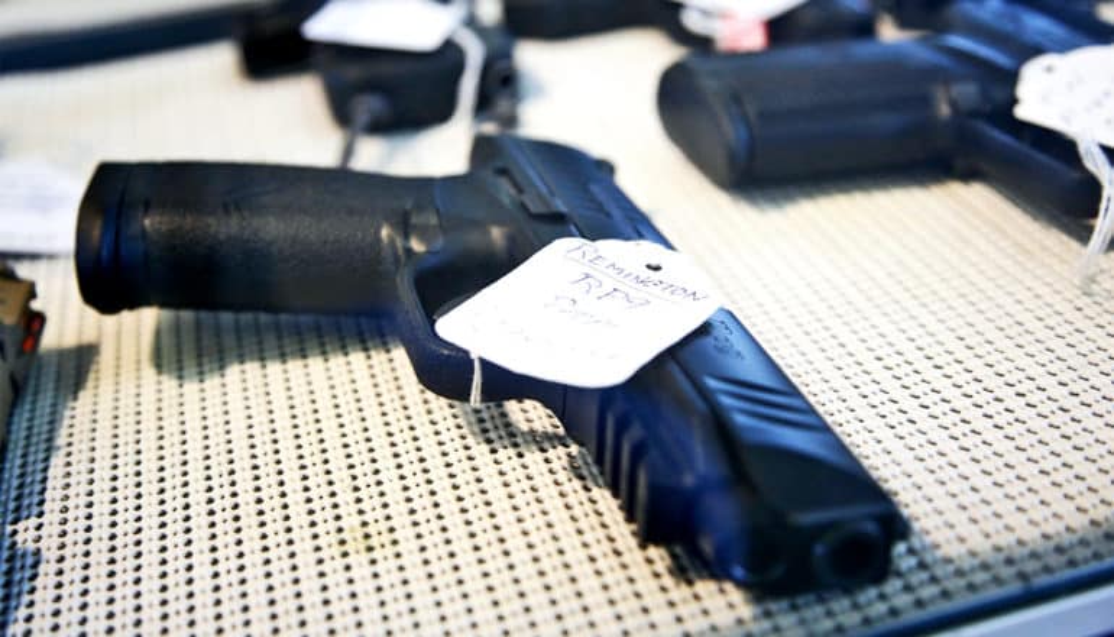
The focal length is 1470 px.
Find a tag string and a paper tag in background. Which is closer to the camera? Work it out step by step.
Tag string: pixel (1103, 214), depth ~ 38.5 cm
Paper tag in background: pixel (585, 311), depth ~ 32.5 cm
Compare the depths: 32.5 < 38.5
Closer: paper tag in background
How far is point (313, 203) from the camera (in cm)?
36.1
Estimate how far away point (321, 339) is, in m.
0.380
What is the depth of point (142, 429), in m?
0.353
